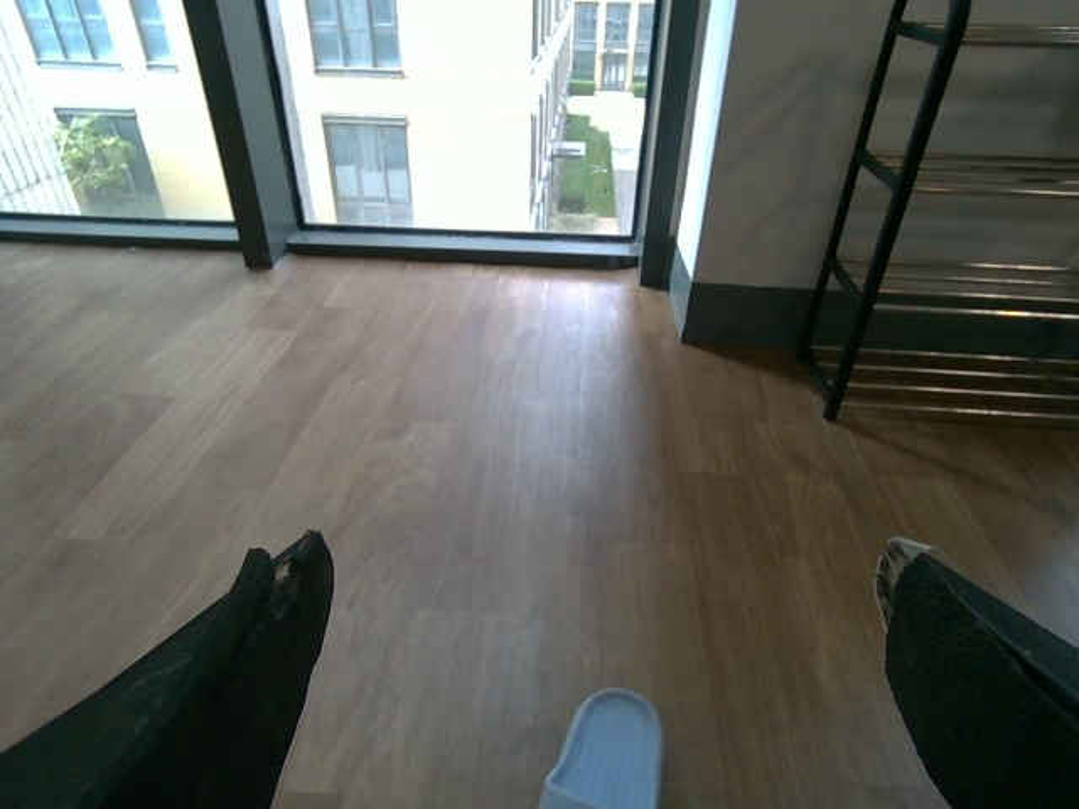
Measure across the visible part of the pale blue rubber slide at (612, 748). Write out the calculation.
Physical span ≈ 8.2 cm
Edges: (563, 748), (661, 748)
Apparent span = 661 − 563 = 98 px
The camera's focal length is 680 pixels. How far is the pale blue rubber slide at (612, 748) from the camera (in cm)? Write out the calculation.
Depth = focal length × physical span / apparent span = 680 × 8.2 / 98 = 56.9 cm
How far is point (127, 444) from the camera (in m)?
0.917
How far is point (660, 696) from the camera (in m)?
0.616
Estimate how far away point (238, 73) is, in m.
1.324
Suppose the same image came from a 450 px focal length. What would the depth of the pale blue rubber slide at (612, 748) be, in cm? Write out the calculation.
Depth = focal length × physical span / apparent span = 450 × 8.2 / 98 = 37.7 cm
